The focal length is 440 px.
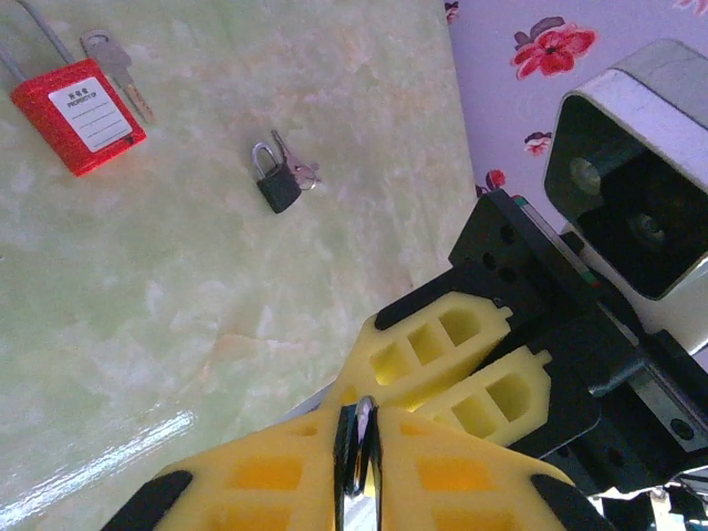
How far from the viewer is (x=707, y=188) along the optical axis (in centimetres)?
7.3

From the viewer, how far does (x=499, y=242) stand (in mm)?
146

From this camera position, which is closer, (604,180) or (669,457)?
(604,180)

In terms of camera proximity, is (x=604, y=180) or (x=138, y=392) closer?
(x=604, y=180)

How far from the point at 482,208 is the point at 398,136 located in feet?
1.276

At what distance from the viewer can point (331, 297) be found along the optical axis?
38.4cm

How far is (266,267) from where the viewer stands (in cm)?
32.5

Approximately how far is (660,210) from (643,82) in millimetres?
25

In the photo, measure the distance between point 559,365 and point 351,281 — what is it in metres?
0.301

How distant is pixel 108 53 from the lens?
244mm

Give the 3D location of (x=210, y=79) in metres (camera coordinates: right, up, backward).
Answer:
(-0.099, 0.129, -0.300)

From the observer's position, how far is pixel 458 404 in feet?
0.376

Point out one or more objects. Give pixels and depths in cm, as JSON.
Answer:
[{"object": "lock", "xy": [80, 113], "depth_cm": 21.0}, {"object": "small black padlock", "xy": [277, 186], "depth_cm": 32.8}, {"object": "shackle", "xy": [360, 448], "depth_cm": 8.3}, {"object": "silver key", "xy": [113, 69], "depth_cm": 24.5}]

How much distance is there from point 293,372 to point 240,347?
2.19 inches

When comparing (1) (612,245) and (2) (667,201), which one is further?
(1) (612,245)

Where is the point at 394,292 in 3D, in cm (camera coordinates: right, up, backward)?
(4.4, -3.0, -47.1)

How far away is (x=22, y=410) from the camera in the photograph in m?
0.196

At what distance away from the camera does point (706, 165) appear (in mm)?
73
